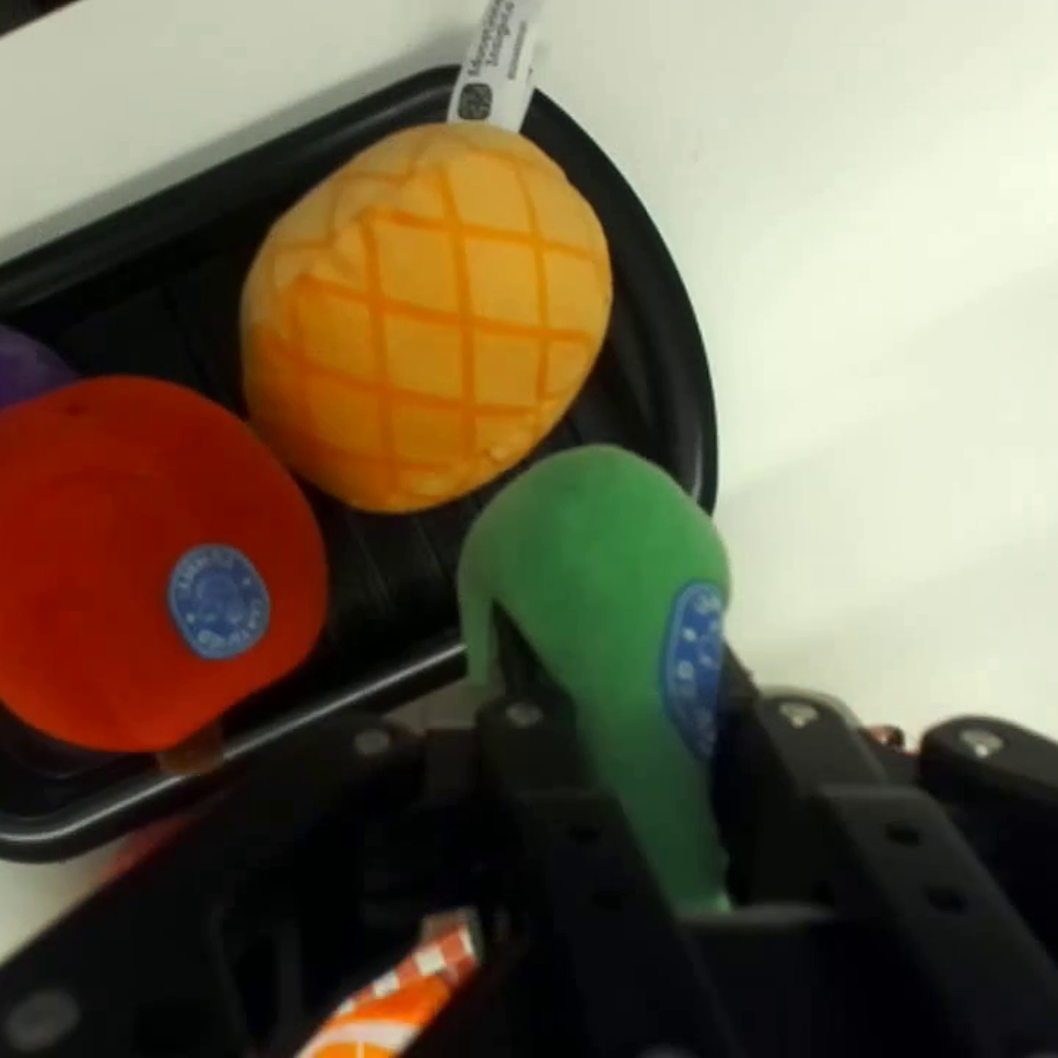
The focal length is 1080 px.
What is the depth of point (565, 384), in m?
0.24
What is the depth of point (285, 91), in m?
0.31
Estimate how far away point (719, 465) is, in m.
0.32
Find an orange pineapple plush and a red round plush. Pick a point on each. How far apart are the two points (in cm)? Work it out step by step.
Orange pineapple plush: at (429, 274), depth ≈ 22.5 cm
Red round plush: at (116, 475), depth ≈ 20.2 cm
Offset across the image ≈ 7.3 cm
Depth offset = 22.5 - 20.2 = 2.3 cm
Distance = sqrt(offset across the image^2 + depth offset^2) = sqrt(7.3^2 + 2.3^2) = 7.7 cm
